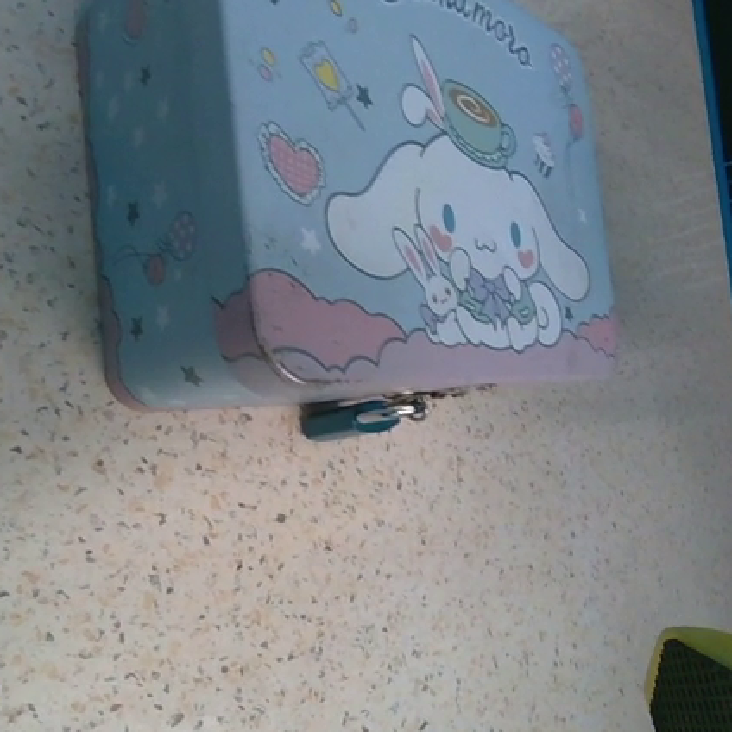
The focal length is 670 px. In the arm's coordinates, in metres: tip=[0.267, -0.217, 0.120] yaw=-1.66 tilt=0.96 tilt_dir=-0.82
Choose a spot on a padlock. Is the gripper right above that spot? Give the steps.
Padlock: pixel (349, 416)
Where the gripper would land: (22, 602)
Offset right in the image ~ 0.095 m
Offset up in the image ~ 0.058 m
Image right, in the arm's axes = (cos(yaw), sin(yaw)) = (cos(-1.66), sin(-1.66)) = (-0.089, -0.996)
Image up, in the arm's axes = (-sin(yaw), cos(yaw)) = (0.996, -0.089)
Move = offset right * image right + offset up * image up = 0.095 * (-0.089, -0.996) + 0.058 * (0.996, -0.089) = (0.049, -0.100) m
Target = tip + move = (0.267, -0.217) + (0.049, -0.100) = (0.316, -0.317) m
Length of the move = sqrt(0.049**2 + (-0.100)**2) = 0.111 m
Lined up (within 0.02 m)? 0.111 >= 0.02, so no
